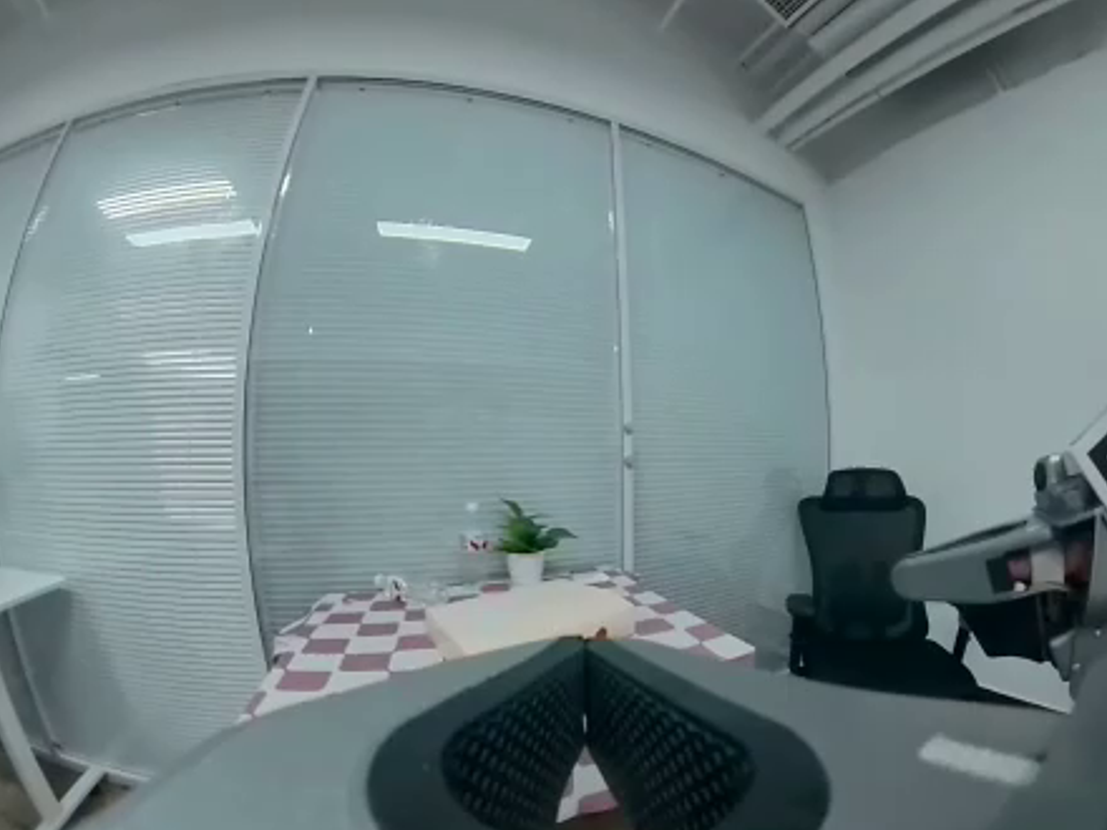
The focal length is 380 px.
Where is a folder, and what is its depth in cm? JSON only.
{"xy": [524, 617], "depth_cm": 63.0}
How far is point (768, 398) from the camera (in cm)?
143.4
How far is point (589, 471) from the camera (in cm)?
115.7
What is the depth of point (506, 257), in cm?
106.4
